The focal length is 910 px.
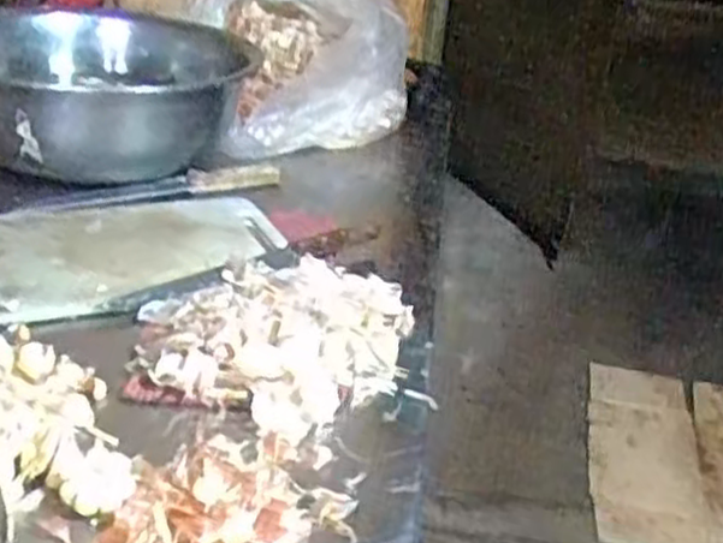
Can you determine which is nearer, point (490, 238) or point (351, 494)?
point (351, 494)

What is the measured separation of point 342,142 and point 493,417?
2.867ft

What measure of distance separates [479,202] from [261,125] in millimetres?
1285

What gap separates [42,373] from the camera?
2.620ft

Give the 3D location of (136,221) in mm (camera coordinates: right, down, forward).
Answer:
(-267, -60, 1095)

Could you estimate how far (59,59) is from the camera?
132.3cm

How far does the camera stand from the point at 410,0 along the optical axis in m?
1.66

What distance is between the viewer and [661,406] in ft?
7.07

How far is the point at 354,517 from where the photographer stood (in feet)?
2.30

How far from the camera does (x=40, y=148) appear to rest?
1.13m

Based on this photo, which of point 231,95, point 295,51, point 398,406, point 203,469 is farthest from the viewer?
point 295,51

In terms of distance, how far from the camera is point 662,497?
194.3 centimetres

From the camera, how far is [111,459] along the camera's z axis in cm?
69.4

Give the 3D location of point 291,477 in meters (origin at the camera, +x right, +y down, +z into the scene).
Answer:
(-0.054, 0.161, 0.720)

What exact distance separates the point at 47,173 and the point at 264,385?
0.53 m

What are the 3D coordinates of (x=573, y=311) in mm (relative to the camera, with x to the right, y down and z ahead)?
(510, 97, 2185)

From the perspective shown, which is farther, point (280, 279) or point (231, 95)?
point (231, 95)

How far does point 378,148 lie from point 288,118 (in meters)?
0.21

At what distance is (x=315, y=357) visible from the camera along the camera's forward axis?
820 mm

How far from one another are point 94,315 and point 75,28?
581 millimetres

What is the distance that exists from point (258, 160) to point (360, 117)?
17.8cm

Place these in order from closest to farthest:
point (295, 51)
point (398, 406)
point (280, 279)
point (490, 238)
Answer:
point (398, 406), point (280, 279), point (295, 51), point (490, 238)

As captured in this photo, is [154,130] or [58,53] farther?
[58,53]
